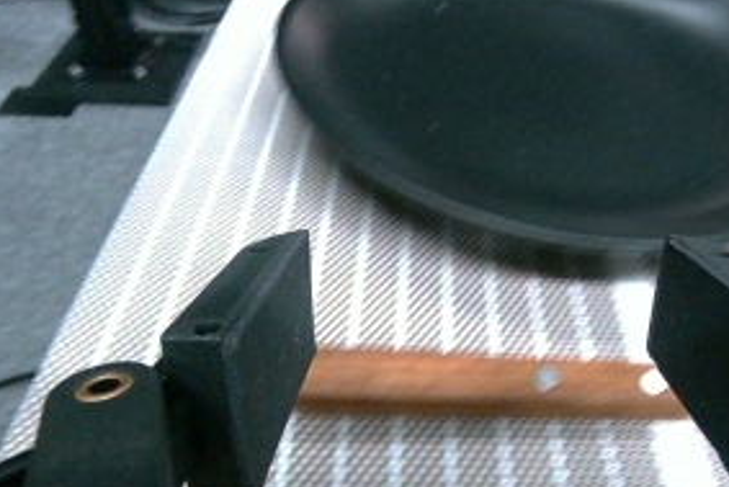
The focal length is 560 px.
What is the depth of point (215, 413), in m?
0.07
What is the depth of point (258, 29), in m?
0.26
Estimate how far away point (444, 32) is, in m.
0.25
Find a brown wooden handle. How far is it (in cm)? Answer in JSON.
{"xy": [361, 382], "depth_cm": 12.9}
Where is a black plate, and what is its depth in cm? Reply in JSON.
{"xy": [547, 86], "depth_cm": 23.3}
